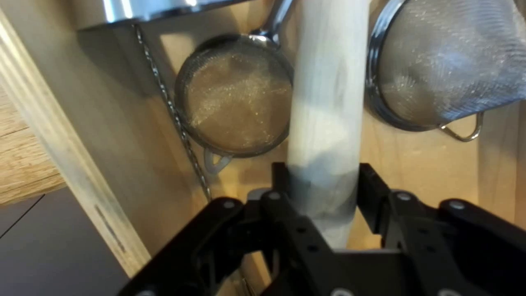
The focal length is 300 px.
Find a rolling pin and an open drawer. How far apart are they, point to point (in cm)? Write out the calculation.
Rolling pin: at (331, 110), depth ≈ 14.1 cm
Open drawer: at (62, 140), depth ≈ 9.7 cm
Difference across the image ≈ 9.7 cm
Depth difference = 14.1 - 9.7 = 4.4 cm
Distance = sqrt(difference across the image^2 + depth difference^2) = sqrt(9.7^2 + 4.4^2) = 10.7 cm
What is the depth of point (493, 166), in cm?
23.6
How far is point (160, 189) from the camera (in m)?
0.149
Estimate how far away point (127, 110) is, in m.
0.141
